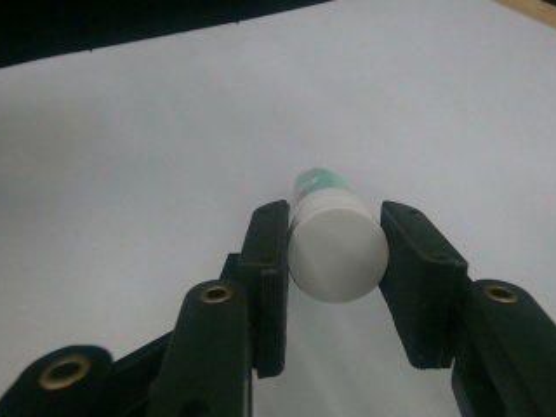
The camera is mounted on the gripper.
Input: Of the spot at (478, 176) and the spot at (47, 119), which is a longer way from the camera?
Output: The spot at (47, 119)
Input: How far does the spot at (226, 320) lie from the point of view of this shot, in cm?
Output: 5.9 cm
Input: Check: the spot at (471, 207) nearer than 30 cm to camera?
Output: Yes
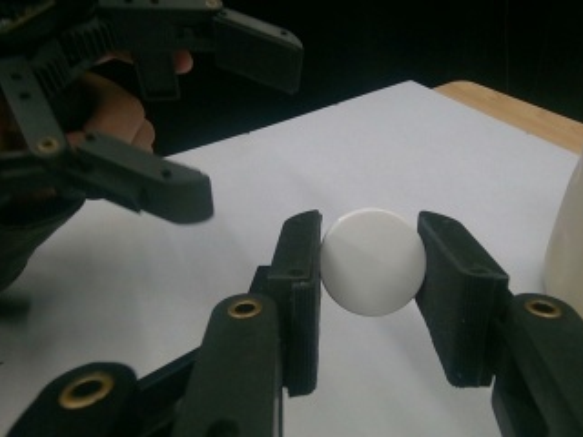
Input: Of the spot at (334, 57) and the spot at (66, 188), which is a longer way from the camera?
Output: The spot at (334, 57)
Input: How far does the spot at (558, 108) lie from the point of view of this shot, in cm?
Output: 138.2 cm
Input: Check: the spot at (560, 175) nearer than 53 cm to camera?
Output: Yes
